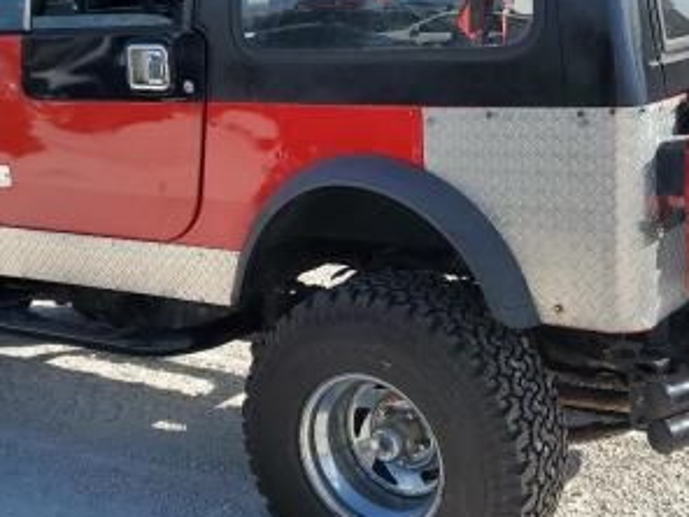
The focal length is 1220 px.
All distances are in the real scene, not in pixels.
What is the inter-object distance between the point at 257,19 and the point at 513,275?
101 centimetres

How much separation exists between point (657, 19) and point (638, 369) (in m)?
0.85

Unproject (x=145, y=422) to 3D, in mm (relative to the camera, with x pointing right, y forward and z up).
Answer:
(-740, 4551, -609)

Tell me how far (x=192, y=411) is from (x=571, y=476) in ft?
4.87

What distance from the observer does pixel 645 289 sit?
2.84 m

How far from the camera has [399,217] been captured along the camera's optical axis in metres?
3.24

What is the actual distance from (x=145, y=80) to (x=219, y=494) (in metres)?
1.37

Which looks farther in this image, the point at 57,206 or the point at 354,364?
the point at 57,206

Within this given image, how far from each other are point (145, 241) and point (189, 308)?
16.5 inches

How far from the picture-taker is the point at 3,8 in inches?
151

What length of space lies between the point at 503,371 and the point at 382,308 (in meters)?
0.34

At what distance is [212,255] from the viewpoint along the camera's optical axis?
3461mm

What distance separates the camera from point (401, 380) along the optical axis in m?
3.06

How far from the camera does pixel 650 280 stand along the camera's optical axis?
285cm

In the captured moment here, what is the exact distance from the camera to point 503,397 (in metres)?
2.97

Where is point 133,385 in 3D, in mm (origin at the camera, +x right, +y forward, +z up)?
(-844, 4900, -507)

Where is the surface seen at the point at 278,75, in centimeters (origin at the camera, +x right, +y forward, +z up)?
(-17, 320, 48)

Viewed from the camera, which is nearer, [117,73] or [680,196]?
[680,196]

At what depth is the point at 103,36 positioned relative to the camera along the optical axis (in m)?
3.53

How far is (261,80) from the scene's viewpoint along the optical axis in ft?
10.6

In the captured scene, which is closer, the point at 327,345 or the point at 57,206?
the point at 327,345
